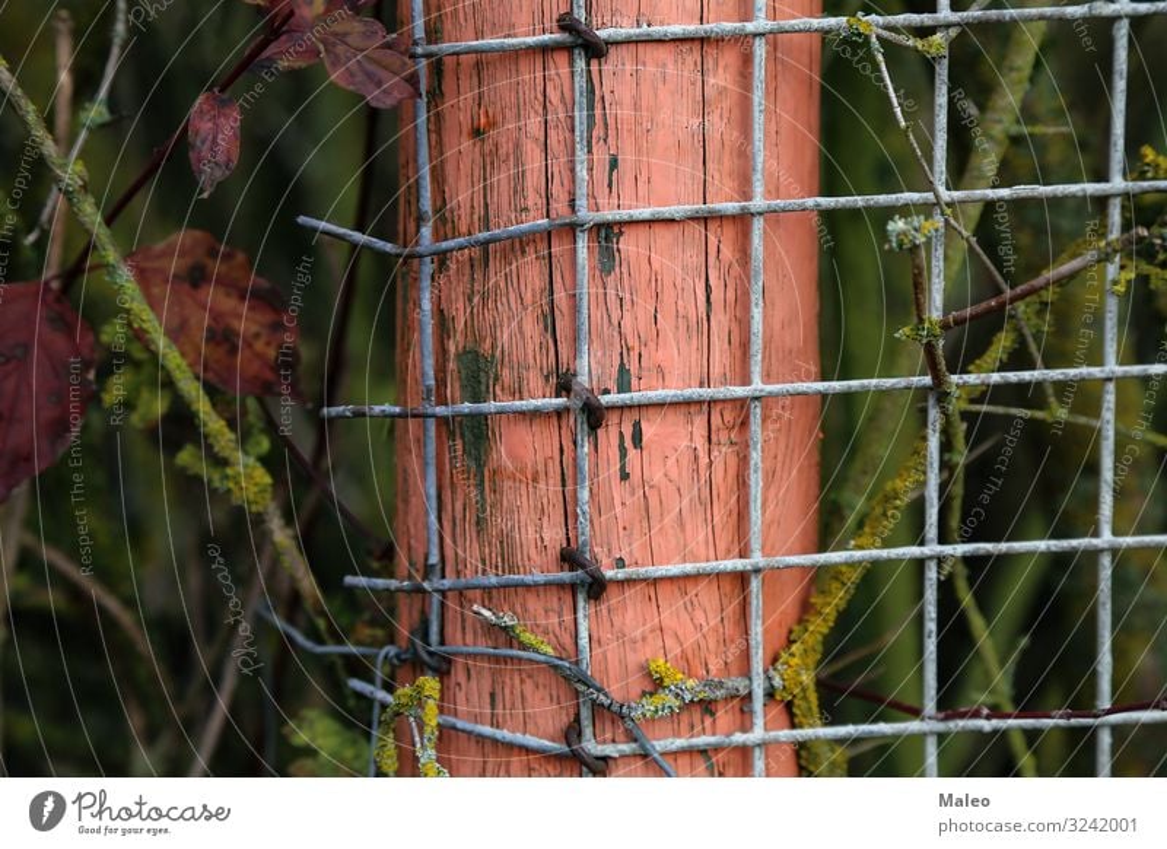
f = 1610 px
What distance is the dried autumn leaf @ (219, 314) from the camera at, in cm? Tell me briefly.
Close to 48.8 cm.

